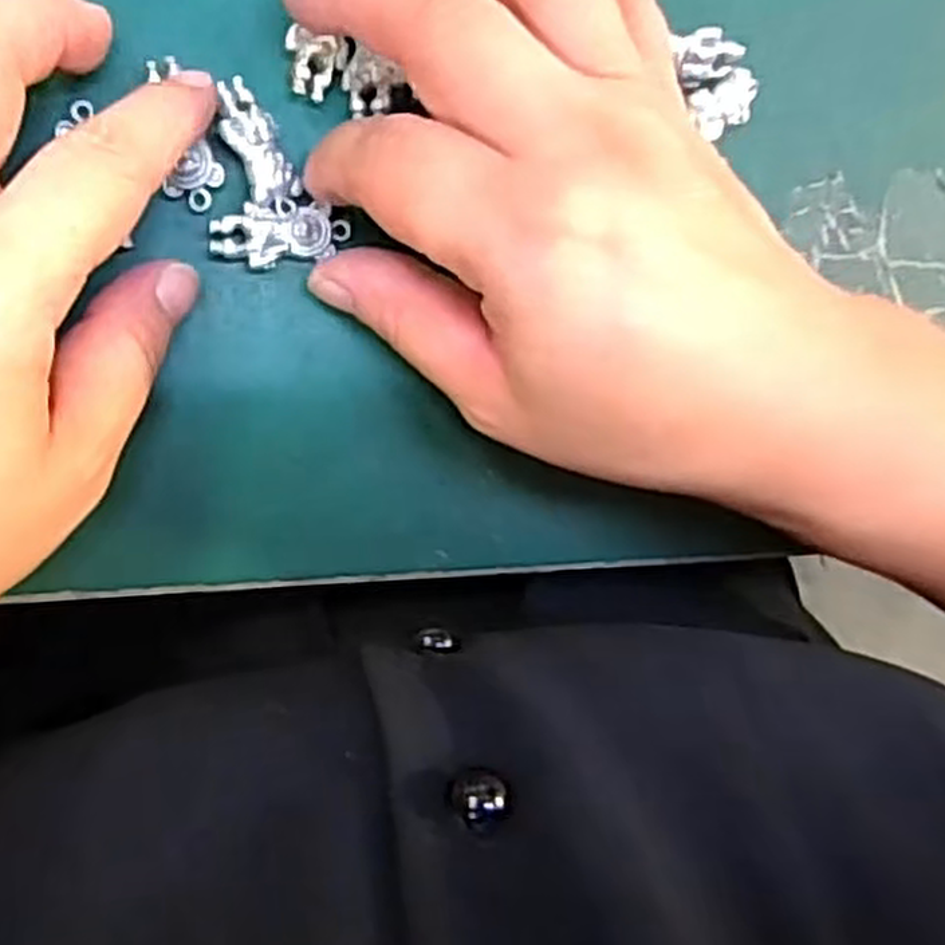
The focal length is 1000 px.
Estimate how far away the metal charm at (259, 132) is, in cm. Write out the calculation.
Endpoints: (221, 80), (282, 201)
Actual size ≈ 3.1 cm
Apparent size = √((282 - 221)² + (201 - 80)²) = 136 px
Depth = focal length × actual size / apparent size = 1000 × 3.1 / 136 = 22.8 cm
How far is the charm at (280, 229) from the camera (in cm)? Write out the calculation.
Endpoints: (208, 240), (352, 228)
Actual size ≈ 3.4 cm
Apparent size = √((352 - 208)² + (240 - 228)²) = 144 px
Depth = focal length × actual size / apparent size = 1000 × 3.4 / 144 = 23.6 cm
